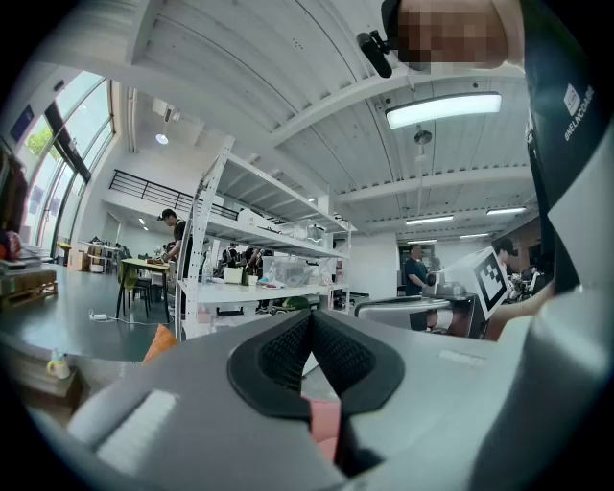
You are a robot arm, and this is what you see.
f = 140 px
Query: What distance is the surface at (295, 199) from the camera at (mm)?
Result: 1355 millimetres
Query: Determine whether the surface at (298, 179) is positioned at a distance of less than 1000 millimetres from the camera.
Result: no
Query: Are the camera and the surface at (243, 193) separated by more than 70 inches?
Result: no
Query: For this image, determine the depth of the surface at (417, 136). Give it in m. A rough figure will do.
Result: 1.07 metres
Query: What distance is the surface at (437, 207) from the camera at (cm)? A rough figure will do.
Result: 301 centimetres
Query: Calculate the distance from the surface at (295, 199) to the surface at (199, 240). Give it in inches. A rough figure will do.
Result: 36 inches
